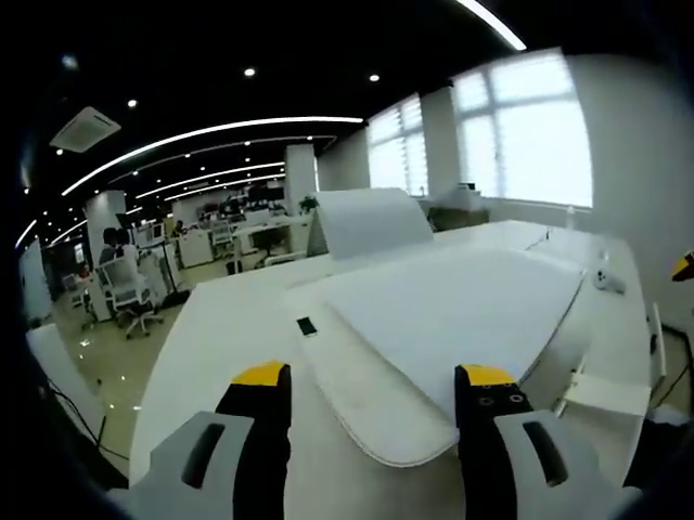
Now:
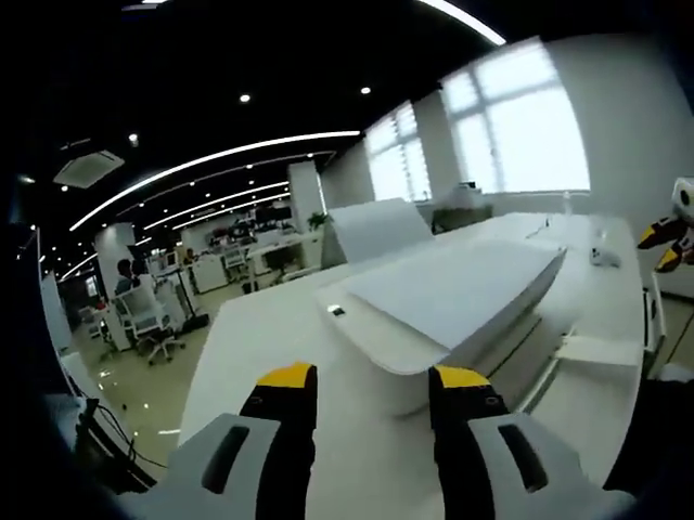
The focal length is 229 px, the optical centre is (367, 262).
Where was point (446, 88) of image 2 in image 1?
[456, 86]
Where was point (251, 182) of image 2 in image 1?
[247, 159]
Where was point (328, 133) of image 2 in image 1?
[330, 118]
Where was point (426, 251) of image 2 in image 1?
[422, 254]
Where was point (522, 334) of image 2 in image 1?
hidden
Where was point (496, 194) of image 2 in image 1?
[495, 199]
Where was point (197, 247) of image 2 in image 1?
[188, 220]
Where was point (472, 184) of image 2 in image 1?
[471, 186]
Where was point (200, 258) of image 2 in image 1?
[188, 232]
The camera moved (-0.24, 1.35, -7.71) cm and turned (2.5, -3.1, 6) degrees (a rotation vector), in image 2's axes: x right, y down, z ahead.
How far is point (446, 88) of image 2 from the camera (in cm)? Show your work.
In image 1: (456, 86)
Lens distortion: too large to triangulate
Depth ≈ 234.0 cm
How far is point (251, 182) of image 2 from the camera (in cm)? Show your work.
In image 1: (247, 159)
Lens distortion: too large to triangulate
Depth ≈ 530.3 cm
